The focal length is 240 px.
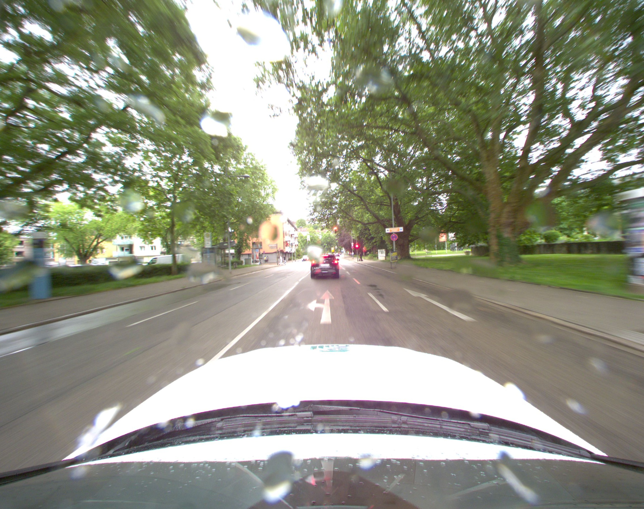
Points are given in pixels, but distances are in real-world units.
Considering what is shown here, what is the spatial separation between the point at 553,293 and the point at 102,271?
22357 mm

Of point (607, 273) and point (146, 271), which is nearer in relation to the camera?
point (607, 273)

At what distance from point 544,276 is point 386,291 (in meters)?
6.54

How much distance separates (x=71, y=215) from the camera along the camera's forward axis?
36.0 metres

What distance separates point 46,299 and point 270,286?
29.6 ft

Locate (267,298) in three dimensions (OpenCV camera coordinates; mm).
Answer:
(-2126, 1605, 8696)

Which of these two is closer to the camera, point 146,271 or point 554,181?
point 554,181

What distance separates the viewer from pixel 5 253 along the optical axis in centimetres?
4328

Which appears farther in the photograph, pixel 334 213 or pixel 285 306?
pixel 334 213

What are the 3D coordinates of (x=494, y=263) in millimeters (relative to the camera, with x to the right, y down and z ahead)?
(9777, 568, 14015)

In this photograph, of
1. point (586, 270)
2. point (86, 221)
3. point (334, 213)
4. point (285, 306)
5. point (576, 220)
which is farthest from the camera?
point (86, 221)

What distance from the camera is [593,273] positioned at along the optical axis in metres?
9.80

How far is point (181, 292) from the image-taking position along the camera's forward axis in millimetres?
11941

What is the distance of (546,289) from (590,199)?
15.6 meters

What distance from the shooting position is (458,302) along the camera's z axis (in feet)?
24.2

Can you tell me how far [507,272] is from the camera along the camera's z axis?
11.6m

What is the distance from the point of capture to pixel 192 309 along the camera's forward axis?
7464 mm

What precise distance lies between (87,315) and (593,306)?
14.5 m

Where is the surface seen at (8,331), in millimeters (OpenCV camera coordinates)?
(-8059, 1969, 6103)

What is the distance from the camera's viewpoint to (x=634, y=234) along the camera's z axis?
261 inches

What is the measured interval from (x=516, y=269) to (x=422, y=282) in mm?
4586

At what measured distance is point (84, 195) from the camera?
21491 mm

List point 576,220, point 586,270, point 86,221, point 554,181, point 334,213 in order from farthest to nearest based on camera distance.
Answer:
point 86,221 → point 334,213 → point 576,220 → point 554,181 → point 586,270
